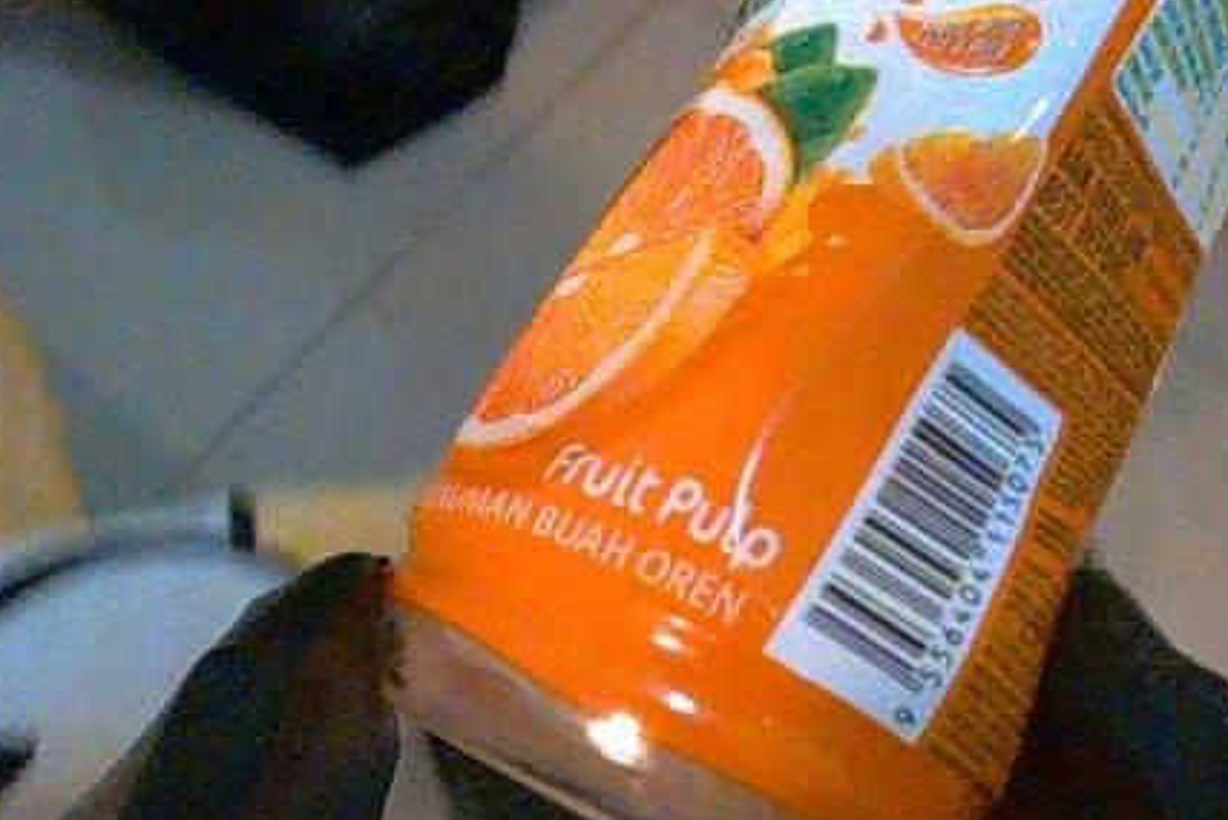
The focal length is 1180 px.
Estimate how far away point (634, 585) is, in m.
0.077
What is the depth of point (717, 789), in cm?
7.5
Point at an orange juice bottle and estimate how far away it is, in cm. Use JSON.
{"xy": [956, 306], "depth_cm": 8.5}
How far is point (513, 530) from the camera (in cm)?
8.3
